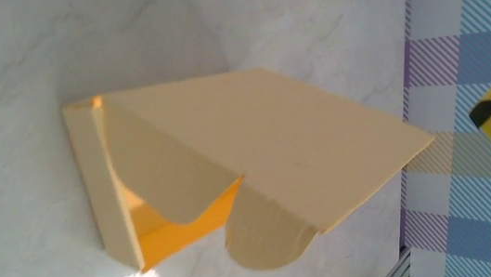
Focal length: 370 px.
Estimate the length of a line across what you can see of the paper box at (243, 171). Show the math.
True size ≈ 21.3 cm
Endpoints: (90, 197), (431, 140)
Apparent size = sqrt((431 - 90)^2 + (197 - 140)^2) = 346 px
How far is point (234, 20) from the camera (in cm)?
31.6
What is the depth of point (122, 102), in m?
0.188
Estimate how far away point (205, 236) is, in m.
0.321
